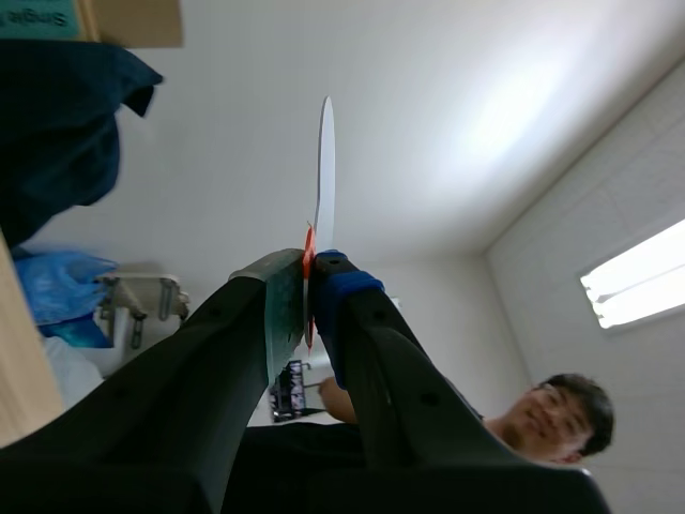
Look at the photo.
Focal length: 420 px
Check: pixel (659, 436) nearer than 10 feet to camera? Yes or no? yes
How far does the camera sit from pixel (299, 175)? 5.1 feet
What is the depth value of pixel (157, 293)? 6.8 feet
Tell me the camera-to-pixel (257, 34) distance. 3.3 feet
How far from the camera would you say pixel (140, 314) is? 7.5 feet
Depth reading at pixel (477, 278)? 8.6 feet
